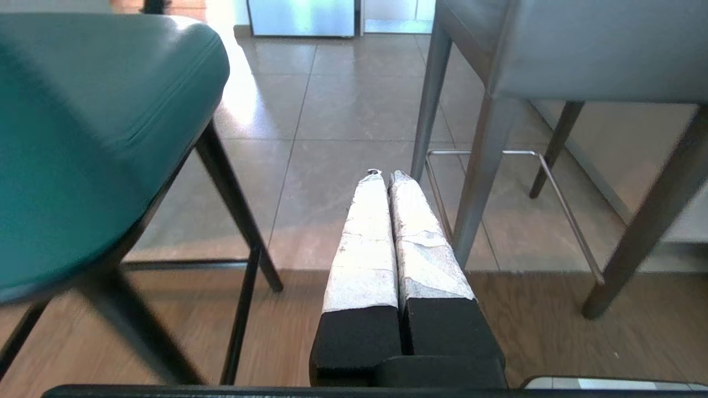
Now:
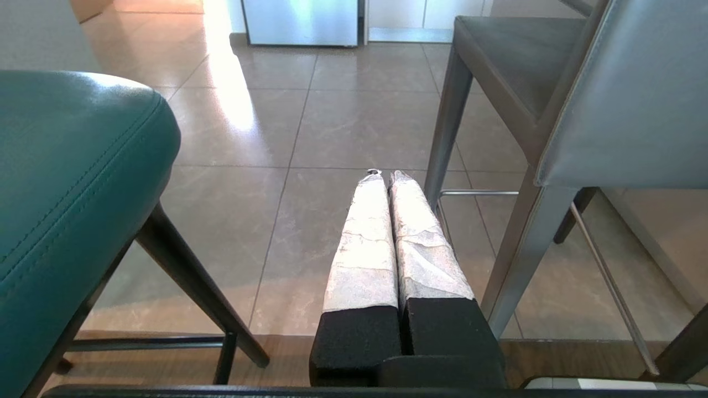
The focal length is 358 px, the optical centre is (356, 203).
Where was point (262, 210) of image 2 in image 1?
[271, 174]
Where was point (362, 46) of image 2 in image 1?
[358, 37]
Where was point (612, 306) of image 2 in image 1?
[577, 246]
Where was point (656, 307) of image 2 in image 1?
[614, 246]
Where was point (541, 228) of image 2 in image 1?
[495, 135]
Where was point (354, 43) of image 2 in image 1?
[351, 34]
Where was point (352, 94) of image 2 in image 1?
[350, 79]
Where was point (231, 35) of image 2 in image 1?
[235, 27]
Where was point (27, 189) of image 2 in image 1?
[162, 67]
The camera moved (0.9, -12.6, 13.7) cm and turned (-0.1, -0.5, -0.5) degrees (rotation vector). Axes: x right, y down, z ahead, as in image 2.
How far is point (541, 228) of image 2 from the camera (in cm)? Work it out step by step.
Match in image 1: (495, 135)
Lens distortion: small
With the camera's turn undone = (495, 135) rotated by (0.1, 0.5, 0.5) degrees = (499, 135)
Shift in y = 135 − 228 = -93 px
Pixels from centre = 135 − 203 = -68 px
Depth = (focal length × move down − pixels from centre × move ahead) / shift = (358 × (-12.6) − (-68) × 13.7) / (-93) = (-4510.8 − (-931.6)) / (-93) = -3579.2 / (-93) = 38.5 cm
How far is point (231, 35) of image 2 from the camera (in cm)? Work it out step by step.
Match in image 1: (235, 27)
Lens distortion: small
With the camera's turn undone = (235, 27) rotated by (0.1, 0.5, 0.5) degrees = (240, 26)
Shift in x = 240 − 231 = 9 px, too small to triangulate
Depth ≈ 219.2 cm
